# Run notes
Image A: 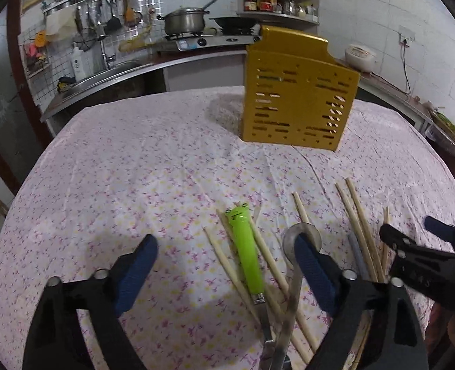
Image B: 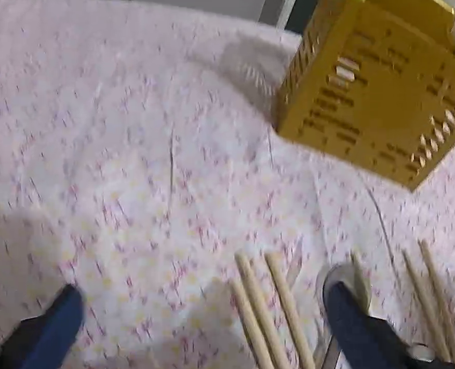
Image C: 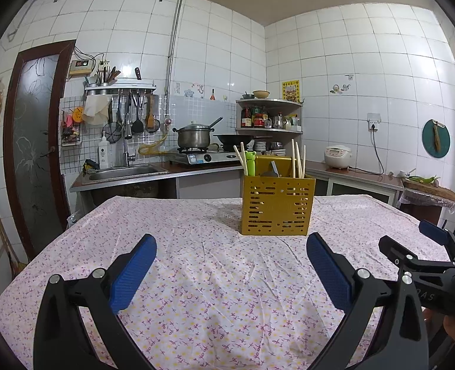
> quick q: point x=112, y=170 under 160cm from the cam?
Yes
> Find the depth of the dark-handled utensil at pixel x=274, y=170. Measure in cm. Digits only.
40.9
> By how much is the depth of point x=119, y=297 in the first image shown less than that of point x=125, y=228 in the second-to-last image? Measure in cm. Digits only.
11.0
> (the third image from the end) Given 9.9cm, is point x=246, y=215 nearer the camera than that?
No
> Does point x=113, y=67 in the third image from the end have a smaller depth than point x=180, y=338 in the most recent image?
No
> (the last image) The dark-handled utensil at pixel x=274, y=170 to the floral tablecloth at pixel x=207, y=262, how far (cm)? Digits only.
24.9
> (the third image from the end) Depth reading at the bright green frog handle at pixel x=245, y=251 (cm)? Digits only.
14.6
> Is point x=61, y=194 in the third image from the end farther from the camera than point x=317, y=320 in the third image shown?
Yes
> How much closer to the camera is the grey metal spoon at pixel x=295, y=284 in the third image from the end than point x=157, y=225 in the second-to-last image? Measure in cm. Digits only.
4.5
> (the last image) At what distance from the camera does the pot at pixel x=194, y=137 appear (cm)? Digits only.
123.4
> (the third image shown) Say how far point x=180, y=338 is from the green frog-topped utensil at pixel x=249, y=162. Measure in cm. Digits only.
30.1
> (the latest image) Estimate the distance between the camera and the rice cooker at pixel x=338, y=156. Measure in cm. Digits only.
128.3
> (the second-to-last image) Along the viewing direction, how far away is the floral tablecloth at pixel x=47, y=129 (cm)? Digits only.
19.5
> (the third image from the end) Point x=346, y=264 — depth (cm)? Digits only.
14.6
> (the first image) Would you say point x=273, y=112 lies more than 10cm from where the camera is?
Yes
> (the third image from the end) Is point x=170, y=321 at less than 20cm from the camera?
Yes
